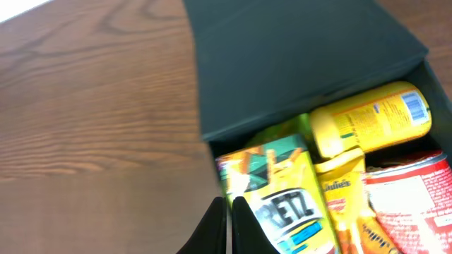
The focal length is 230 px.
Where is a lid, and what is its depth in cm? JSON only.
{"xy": [292, 53], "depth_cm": 22.5}
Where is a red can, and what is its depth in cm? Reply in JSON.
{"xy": [408, 188], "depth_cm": 17.5}
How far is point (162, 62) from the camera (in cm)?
34.4
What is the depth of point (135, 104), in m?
0.353
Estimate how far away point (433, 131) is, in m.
0.186
